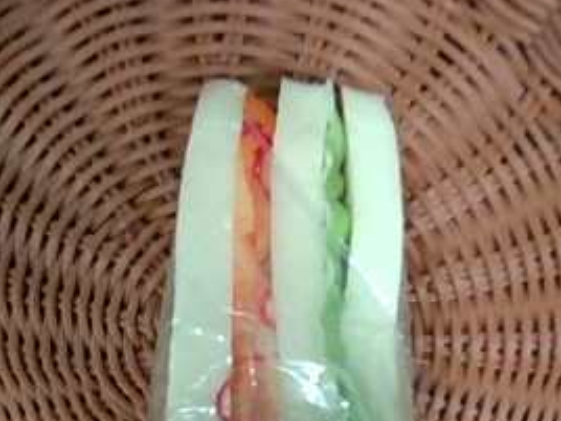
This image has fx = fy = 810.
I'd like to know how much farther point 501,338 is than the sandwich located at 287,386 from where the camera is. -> 6.7 cm
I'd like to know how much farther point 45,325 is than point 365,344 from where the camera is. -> 7.8 cm
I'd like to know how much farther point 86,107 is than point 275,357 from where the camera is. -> 7.0 cm
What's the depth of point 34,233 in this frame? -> 23.8 cm
